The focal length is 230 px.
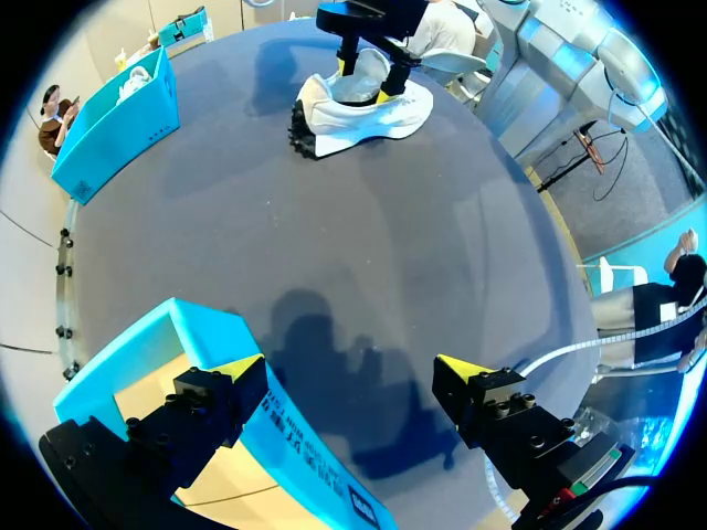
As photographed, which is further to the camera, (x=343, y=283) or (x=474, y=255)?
(x=474, y=255)

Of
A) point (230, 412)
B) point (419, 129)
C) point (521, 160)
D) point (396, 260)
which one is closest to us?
point (230, 412)

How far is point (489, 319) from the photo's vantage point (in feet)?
0.989

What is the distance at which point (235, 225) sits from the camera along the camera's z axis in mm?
280

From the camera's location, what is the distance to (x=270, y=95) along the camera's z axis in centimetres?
35.7

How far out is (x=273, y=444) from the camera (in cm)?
12.4

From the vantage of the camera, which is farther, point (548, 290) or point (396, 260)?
point (548, 290)

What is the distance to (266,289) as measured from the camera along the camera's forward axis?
0.266 metres

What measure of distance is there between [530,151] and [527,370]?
0.791m

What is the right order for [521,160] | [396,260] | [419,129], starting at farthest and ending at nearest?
1. [521,160]
2. [419,129]
3. [396,260]

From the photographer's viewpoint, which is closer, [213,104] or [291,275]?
[291,275]

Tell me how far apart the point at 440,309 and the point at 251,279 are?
24.4 cm

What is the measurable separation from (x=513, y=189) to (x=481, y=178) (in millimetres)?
95

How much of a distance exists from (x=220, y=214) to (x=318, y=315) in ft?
0.633

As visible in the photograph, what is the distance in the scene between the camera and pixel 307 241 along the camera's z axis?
28.9cm

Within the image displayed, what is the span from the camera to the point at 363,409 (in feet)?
0.808

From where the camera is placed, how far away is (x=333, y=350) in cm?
26.0

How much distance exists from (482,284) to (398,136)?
28.2 centimetres

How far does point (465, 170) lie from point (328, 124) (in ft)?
0.858

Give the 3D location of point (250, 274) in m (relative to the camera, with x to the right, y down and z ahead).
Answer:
(-0.124, 0.005, 0.268)

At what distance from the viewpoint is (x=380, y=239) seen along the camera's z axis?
30.5 cm

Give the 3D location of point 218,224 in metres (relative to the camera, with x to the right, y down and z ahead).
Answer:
(-0.181, -0.062, 0.277)

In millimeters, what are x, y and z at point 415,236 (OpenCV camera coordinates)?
(89, -46, 314)
